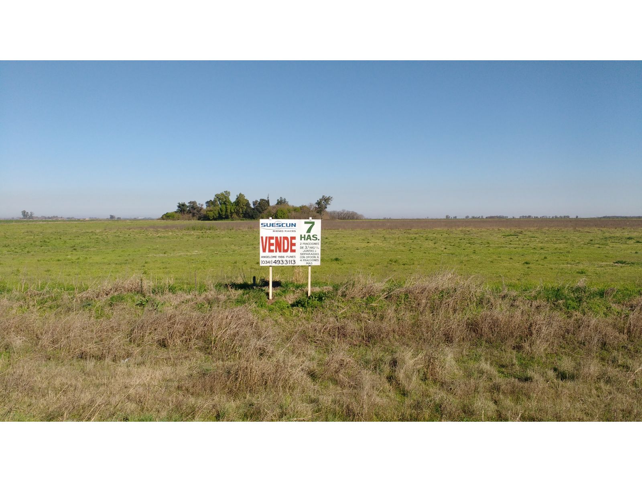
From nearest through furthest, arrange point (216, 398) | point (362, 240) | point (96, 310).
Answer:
point (216, 398), point (96, 310), point (362, 240)

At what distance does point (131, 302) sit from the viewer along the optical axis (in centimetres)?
984

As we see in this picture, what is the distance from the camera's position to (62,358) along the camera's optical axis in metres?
6.95

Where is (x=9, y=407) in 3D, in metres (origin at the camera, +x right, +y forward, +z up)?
(-4.35, 4.91, -2.31)

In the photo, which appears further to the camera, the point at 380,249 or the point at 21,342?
the point at 380,249

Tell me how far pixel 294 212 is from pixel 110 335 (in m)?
41.4

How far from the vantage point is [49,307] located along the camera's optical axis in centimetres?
978

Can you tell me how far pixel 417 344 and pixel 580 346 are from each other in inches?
141

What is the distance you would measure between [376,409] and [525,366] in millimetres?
3719

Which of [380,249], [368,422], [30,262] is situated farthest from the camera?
[380,249]

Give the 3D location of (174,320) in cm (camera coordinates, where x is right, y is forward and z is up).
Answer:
(-341, 818, -184)

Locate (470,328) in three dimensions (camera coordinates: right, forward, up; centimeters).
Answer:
(363, 856, -212)

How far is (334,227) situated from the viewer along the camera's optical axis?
234 ft

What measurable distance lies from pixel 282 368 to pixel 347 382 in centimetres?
115

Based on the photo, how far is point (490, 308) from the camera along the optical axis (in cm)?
937

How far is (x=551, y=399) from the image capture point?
5.45 meters

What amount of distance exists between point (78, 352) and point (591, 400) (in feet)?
30.3

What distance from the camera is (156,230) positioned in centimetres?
6253

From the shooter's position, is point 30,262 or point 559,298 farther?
point 30,262

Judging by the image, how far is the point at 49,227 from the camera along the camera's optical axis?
7719 centimetres

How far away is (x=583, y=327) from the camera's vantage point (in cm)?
826

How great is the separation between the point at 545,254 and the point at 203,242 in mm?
31671

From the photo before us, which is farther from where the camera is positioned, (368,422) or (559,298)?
(559,298)
